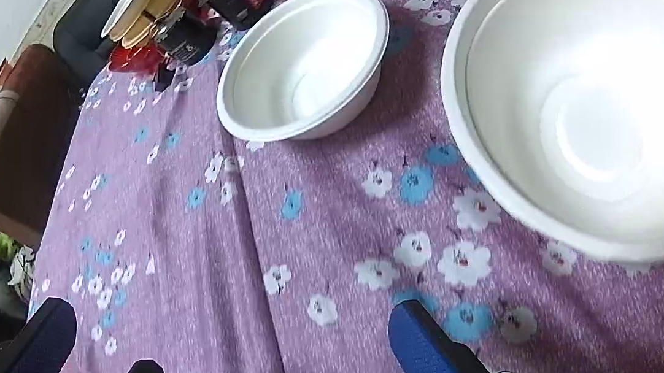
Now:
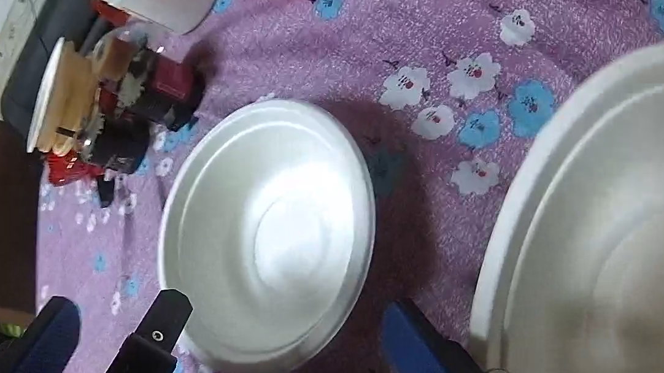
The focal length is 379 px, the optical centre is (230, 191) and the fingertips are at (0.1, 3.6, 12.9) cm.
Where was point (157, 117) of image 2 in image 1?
[231, 15]
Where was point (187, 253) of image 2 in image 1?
[243, 81]
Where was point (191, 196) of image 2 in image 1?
[253, 47]
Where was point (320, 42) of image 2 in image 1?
out of view
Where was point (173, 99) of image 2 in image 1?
[249, 3]
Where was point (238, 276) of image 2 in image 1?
[277, 109]
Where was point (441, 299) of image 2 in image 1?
[431, 115]
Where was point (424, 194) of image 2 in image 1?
[424, 53]
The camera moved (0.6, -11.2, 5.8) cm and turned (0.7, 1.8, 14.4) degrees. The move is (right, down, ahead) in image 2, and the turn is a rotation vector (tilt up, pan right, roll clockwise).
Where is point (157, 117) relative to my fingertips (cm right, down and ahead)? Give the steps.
In image 1: (231, 15)
Lens distortion: too large to triangulate
Depth by eye ≈ 30.8 cm
Right of the camera ≈ -6.1 cm
Down from the camera ≈ -6.2 cm
From the fingertips = (right, down, depth) - fingertips = (-6.1, -6.2, 30.8) - (0.1, 3.6, 12.9) = (-6.2, -9.8, 17.9) cm
Between the fingers? no
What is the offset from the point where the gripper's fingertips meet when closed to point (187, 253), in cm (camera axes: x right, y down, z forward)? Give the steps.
In image 1: (243, 81)
Lens distortion: small
With the camera's turn undone = (243, 81) rotated by (-0.7, -1.8, -14.4) degrees = (204, 88)
Shift in y = 88 - 253 = -165 px
Pixels from centre = 88 - 191 = -103 px
Depth = (focal length × move down - pixels from centre × move ahead) / shift = (379 × (-11.2) - (-103) × 5.8) / (-165) = (-4244.8 - (-597.4)) / (-165) = -3647.4 / (-165) = 22.1 cm
Right of the camera = (x - centre x) × depth / focal length = (187 - 230) × 22.1 / 379 = -2.5 cm
Down from the camera = (y - centre y) × depth / focal length = (253 - 191) × 22.1 / 379 = 3.6 cm
From the fingertips = (right, down, depth) - fingertips = (-2.5, 3.6, 22.1) - (0.1, 3.6, 12.9) = (-2.6, 0.0, 9.2) cm
Between the fingers? no
